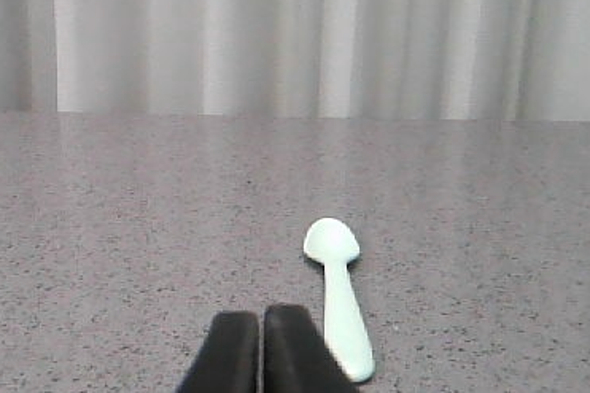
Relative to the hand, does the spoon @ (331, 244) fall on the left or right? Answer in a sentence. -> Pretty sure it's right.
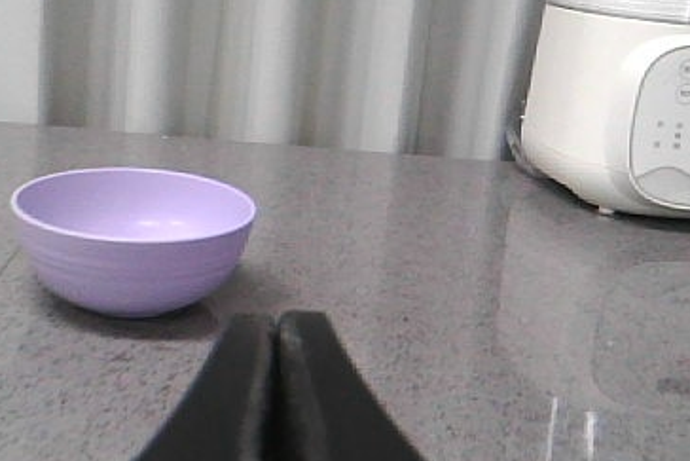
Relative to the hand, does the bowl @ (126, 241) fall on the left or right? Answer in a sentence. -> Pretty sure it's left.
